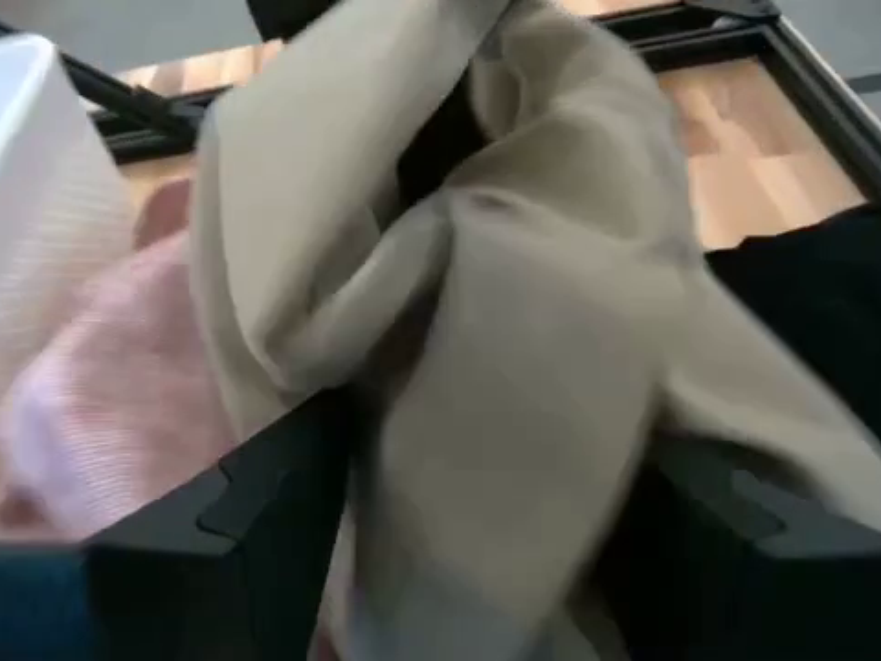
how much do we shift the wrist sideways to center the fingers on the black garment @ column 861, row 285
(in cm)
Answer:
Right: 17.1 cm
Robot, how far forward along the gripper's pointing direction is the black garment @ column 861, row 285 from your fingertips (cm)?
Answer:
12.6 cm
